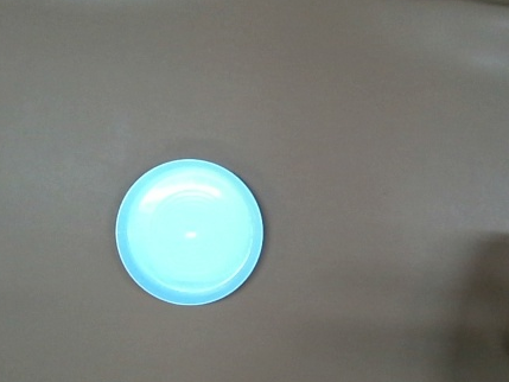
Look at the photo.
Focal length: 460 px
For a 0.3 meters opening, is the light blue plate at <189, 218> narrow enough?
yes

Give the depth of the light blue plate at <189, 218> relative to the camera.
23.3 inches

